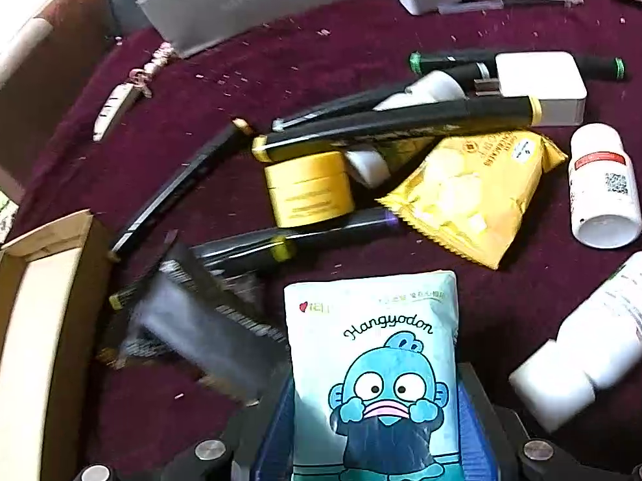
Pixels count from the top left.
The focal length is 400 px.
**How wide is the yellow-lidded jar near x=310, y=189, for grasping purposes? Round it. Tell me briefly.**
Maybe 4 cm.

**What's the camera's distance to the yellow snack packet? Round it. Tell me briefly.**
Depth: 18 cm.

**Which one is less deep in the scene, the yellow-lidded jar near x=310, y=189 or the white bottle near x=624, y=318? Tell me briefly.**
The white bottle is closest.

